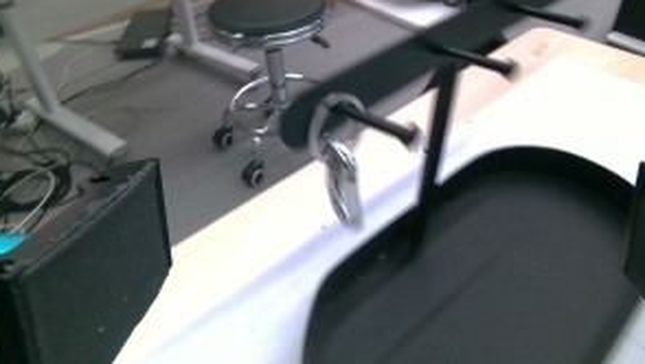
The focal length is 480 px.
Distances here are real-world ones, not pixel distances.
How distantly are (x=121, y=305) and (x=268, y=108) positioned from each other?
4.632 ft

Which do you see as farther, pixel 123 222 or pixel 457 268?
pixel 457 268

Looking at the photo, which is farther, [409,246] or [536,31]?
[536,31]

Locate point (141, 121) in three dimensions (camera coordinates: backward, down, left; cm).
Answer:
(-165.0, -20.8, 61.7)

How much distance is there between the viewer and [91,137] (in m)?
1.491

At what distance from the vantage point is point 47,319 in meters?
0.060

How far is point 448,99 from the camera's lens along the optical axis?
0.891 feet

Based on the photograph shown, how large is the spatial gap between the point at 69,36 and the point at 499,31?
7.740 ft

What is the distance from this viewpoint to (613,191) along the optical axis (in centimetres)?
37.2

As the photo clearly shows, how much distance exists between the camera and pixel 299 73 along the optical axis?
1.794 metres

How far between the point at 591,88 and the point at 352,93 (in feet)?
1.432

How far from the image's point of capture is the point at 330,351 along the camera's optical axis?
0.305 meters

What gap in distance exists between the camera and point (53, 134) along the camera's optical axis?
159.9 centimetres

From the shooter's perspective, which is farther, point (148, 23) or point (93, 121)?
point (148, 23)

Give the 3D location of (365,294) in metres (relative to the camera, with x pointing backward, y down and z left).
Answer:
(-0.334, 0.078, -0.030)

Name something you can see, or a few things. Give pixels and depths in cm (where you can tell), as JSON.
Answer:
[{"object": "rack", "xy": [437, 139], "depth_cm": 29.1}, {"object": "carabiner", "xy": [343, 178]}]

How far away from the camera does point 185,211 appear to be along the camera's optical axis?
1.326 meters

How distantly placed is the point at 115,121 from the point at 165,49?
1.574ft
